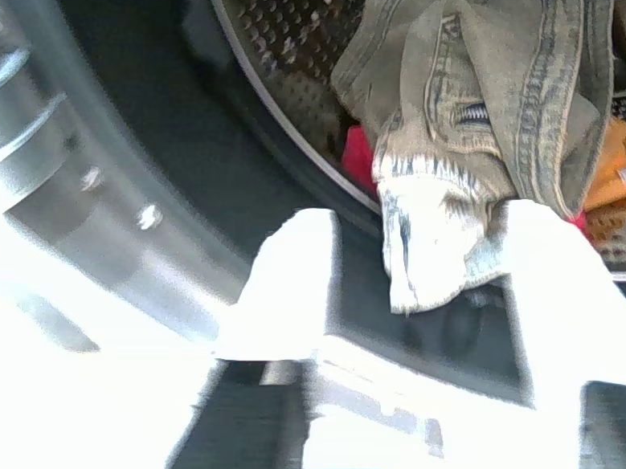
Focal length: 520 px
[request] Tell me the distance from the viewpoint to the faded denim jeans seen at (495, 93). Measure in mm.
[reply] Around 289 mm.
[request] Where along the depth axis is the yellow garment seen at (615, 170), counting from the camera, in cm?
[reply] Around 43.4 cm.
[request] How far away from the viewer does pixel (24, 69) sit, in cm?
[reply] Around 23.5 cm.
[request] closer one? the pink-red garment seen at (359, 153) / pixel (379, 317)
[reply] Pixel (379, 317).
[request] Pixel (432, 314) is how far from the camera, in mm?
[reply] Around 336 mm.
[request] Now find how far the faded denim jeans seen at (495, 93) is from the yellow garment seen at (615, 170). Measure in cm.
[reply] Around 22.3 cm.
